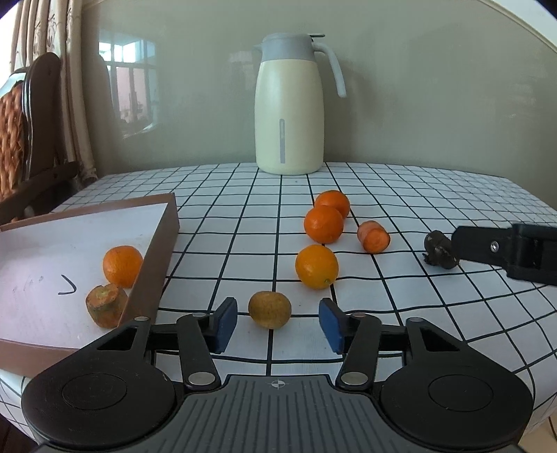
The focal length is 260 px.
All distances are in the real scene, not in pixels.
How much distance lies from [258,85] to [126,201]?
0.314m

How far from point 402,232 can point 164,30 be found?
0.667 m

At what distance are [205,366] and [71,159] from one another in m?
0.766

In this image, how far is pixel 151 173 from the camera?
21.21 inches

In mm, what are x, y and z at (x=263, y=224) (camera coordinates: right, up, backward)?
(-19, 18, -309)

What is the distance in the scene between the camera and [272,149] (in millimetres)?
449

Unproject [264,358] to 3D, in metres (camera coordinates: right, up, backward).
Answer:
(-0.009, -0.074, -0.152)

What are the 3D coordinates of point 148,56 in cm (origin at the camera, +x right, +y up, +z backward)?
(-31.9, 45.1, -46.1)

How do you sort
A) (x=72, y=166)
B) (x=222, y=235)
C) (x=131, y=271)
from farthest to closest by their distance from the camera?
(x=72, y=166), (x=222, y=235), (x=131, y=271)

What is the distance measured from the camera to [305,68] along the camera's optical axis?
0.383 m

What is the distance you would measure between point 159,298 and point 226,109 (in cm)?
48.8

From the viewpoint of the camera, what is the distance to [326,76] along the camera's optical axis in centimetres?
48.9

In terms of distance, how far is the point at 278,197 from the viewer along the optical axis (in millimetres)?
379

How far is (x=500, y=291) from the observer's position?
18.2 cm

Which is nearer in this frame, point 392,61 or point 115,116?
point 392,61

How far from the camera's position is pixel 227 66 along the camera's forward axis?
0.484m

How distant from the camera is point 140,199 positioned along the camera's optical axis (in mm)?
268

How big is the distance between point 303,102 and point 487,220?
365 mm

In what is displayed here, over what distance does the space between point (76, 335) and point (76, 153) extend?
25.25 inches

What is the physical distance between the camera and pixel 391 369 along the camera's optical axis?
0.438ft

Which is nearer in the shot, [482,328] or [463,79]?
[482,328]

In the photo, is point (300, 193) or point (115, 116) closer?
point (300, 193)

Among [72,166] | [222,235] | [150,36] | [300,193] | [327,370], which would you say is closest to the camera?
[327,370]
